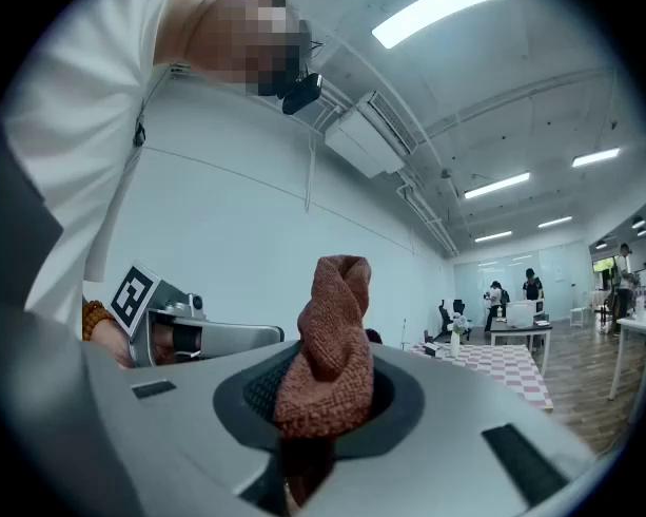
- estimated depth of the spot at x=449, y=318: 2.8 m
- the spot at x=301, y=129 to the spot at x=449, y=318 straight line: 4.4 m
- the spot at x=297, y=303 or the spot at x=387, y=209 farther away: the spot at x=387, y=209
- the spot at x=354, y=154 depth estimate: 1.7 m
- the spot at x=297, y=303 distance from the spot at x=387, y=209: 2.2 m
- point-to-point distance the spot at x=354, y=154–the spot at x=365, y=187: 0.6 m
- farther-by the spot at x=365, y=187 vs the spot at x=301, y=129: 0.6 m
